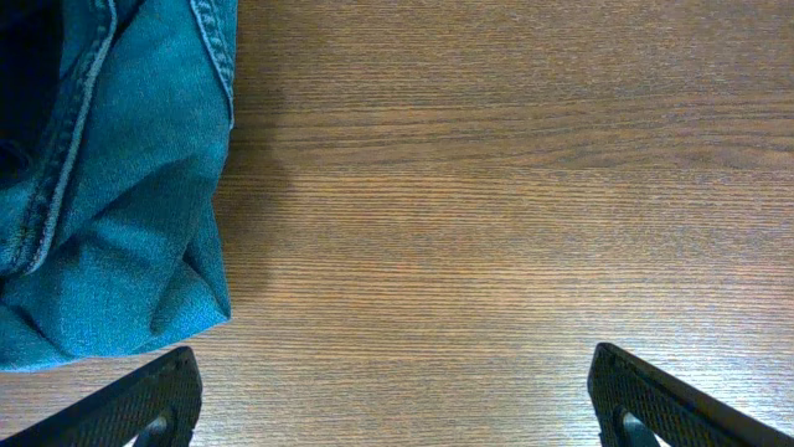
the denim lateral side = Left
